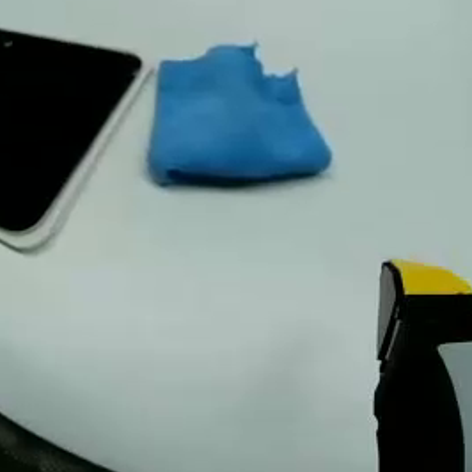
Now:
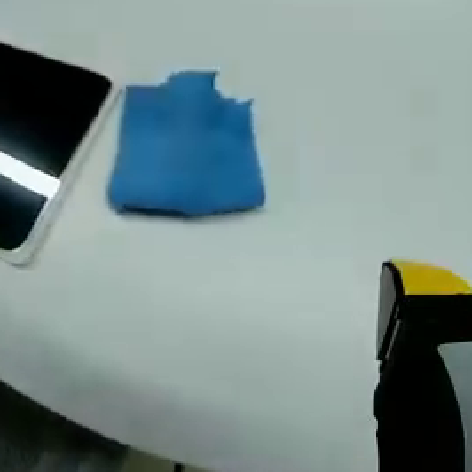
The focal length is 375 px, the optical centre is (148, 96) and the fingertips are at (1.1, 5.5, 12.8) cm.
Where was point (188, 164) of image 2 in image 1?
[238, 128]
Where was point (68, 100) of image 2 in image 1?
[92, 79]
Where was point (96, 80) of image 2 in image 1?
[124, 59]
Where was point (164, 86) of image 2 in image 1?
[202, 58]
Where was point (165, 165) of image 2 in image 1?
[212, 131]
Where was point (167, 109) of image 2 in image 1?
[208, 79]
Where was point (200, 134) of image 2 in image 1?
[246, 101]
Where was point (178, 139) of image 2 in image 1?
[223, 106]
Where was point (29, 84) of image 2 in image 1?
[47, 67]
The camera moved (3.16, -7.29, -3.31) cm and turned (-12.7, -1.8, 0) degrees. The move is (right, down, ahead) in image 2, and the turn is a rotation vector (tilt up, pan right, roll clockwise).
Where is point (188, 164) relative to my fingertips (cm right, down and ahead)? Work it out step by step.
Match in image 1: (238, 128)
Lens distortion: small
With the camera's turn undone = (238, 128) rotated by (12.7, 1.8, 0) degrees = (251, 44)
Shift in y = 44 − 164 = -120 px
Pixels from centre = 44 − 96 = -52 px
Depth = (focal length × move down − pixels from centre × move ahead) ÷ shift = (375 × (-7.29) − (-52) × (-3.31)) ÷ (-120) = (-2733.75 − 172.12) ÷ (-120) = -2905.87 ÷ (-120) = 24.2 cm
Right of the camera = (x − centre x) × depth ÷ focal length = (188 − 148) × 24.2 ÷ 375 = 2.6 cm
Down from the camera = (y − centre y) × depth ÷ focal length = (164 − 96) × 24.2 ÷ 375 = 4.4 cm
Offset = (right, down, depth) − fingertips = (2.6, 4.4, 24.2) − (1.1, 5.5, 12.8) = (1.5, -1.1, 11.4) cm
Is that point where the fingertips would close? no
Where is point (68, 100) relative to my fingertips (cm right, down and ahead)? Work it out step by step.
Match in image 1: (92, 79)
Lens distortion: small
With the camera's turn undone = (92, 79) rotated by (12.7, 1.8, 0) degrees = (102, -6)
Shift in y = -6 − 100 = -106 px
Pixels from centre = -6 − 96 = -102 px
Depth = (focal length × move down − pixels from centre × move ahead) ÷ shift = (375 × (-7.29) − (-102) × (-3.31)) ÷ (-106) = (-2733.75 − 337.62) ÷ (-106) = -3071.37 ÷ (-106) = 29.0 cm
Right of the camera = (x − centre x) × depth ÷ focal length = (68 − 148) × 29.0 ÷ 375 = -6.2 cm
Down from the camera = (y − centre y) × depth ÷ focal length = (100 − 96) × 29.0 ÷ 375 = 0.3 cm
Offset = (right, down, depth) − fingertips = (-6.2, 0.3, 29.0) − (1.1, 5.5, 12.8) = (-7.3, -5.2, 16.2) cm
Is that point where the fingertips would close? no
